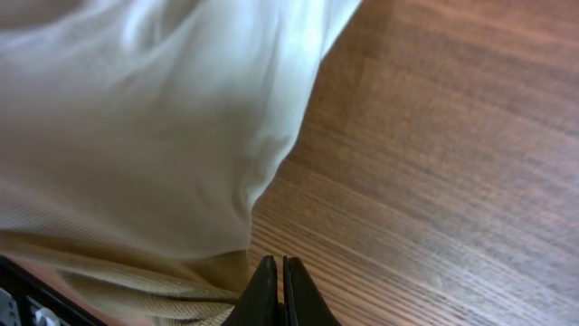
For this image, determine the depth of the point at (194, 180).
17.7 centimeters
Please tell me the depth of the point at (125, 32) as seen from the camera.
16.0 centimeters
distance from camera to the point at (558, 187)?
12.5 centimeters
